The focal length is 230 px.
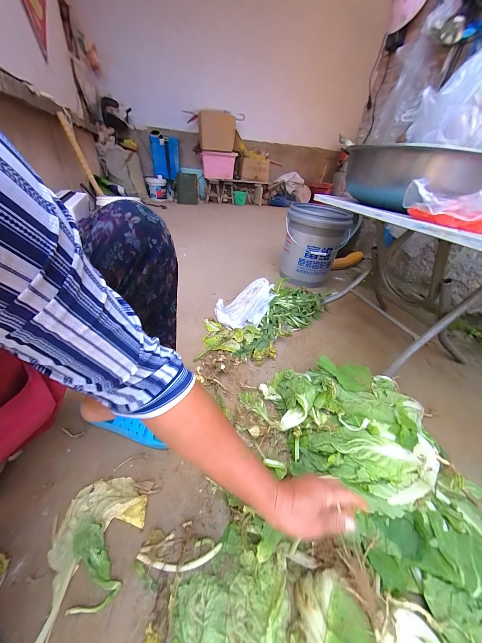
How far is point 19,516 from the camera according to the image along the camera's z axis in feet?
1.268

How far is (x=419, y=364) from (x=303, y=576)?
724 millimetres

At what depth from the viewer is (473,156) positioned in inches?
19.17

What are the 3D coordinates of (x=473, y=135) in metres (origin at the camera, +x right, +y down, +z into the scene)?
(0.775, -0.620, 0.746)

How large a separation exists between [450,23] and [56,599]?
6.135 ft

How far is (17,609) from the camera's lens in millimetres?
312

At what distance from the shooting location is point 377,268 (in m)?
0.871

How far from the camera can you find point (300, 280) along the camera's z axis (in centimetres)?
121.8

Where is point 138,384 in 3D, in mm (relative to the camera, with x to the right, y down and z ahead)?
(-103, 63, 228)

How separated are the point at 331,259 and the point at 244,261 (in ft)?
2.085

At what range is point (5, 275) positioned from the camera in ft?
0.423

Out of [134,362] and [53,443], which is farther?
[53,443]

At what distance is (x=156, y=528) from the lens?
387 mm

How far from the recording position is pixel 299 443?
0.496 meters

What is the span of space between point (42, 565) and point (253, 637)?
0.323 m

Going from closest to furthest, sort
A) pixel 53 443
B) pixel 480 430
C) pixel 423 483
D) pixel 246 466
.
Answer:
pixel 246 466
pixel 423 483
pixel 53 443
pixel 480 430

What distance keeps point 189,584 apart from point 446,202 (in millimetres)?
800

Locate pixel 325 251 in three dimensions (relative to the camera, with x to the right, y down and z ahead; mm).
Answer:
(408, -340, 1092)

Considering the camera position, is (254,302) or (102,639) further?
(254,302)

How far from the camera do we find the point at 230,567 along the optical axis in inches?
13.98

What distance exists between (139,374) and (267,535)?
35.0 centimetres

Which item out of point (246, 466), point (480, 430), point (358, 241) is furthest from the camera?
point (358, 241)
